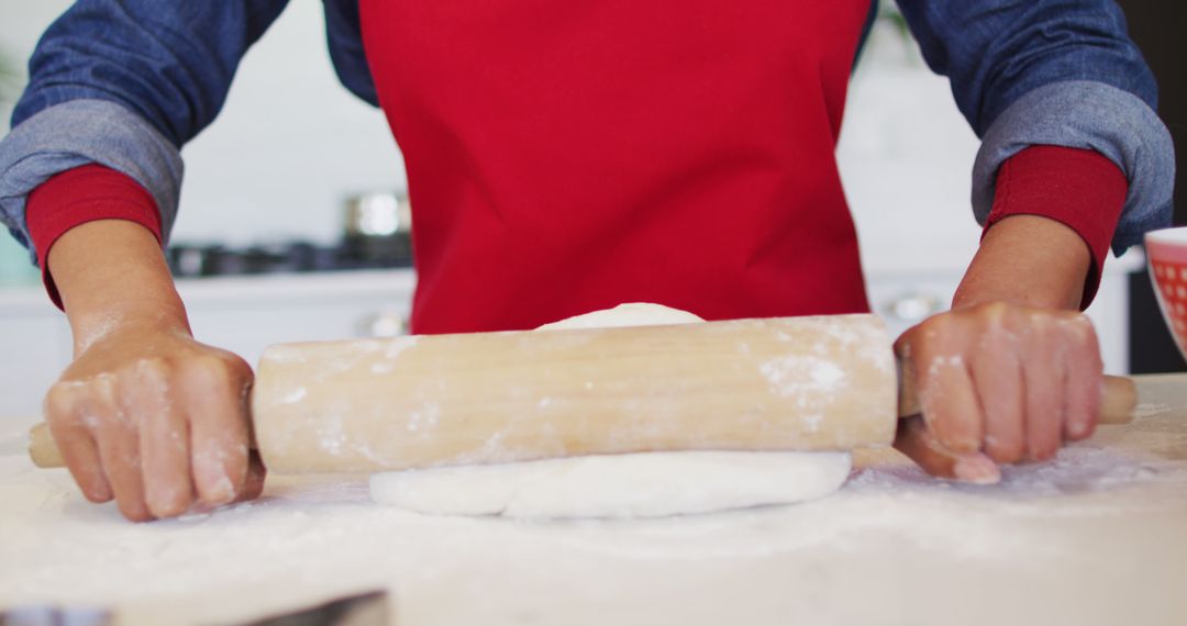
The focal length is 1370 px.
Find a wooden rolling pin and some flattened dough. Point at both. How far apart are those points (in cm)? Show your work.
Wooden rolling pin: at (578, 399), depth ≈ 51.5 cm
Flattened dough: at (617, 471), depth ≈ 51.7 cm
Difference across the image ≈ 3.1 cm
Depth difference = 51.7 - 51.5 = 0.2 cm
Straight-line distance = √(difference across the image² + depth difference²) = √(3.1² + 0.2²) = 3.1 cm
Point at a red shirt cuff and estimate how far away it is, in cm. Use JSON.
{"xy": [1065, 197], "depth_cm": 63.5}
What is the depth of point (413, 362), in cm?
52.5
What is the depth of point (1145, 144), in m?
0.65
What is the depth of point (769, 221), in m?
0.72
